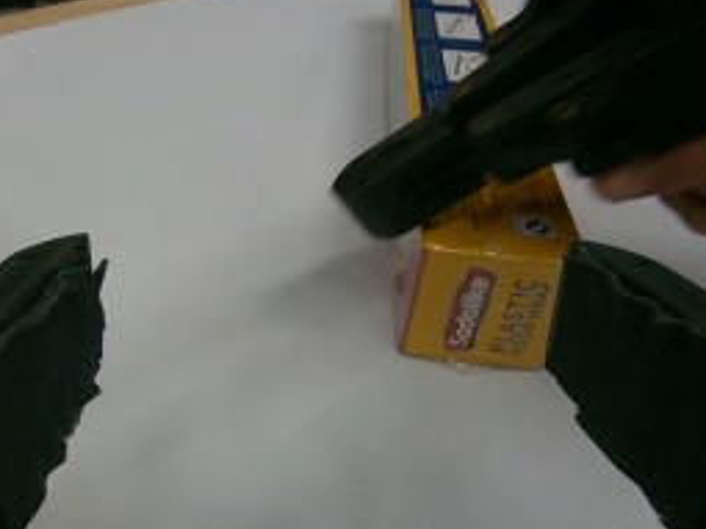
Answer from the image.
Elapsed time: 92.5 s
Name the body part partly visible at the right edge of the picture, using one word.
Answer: Hand
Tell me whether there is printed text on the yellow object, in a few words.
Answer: Yes, there is.
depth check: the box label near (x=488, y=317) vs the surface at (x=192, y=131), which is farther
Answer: surface at (x=192, y=131)
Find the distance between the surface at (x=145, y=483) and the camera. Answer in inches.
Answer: 6.8
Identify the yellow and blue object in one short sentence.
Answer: It is a box of plastic food wrap.
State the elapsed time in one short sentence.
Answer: The elapsed time is 92.5 s.
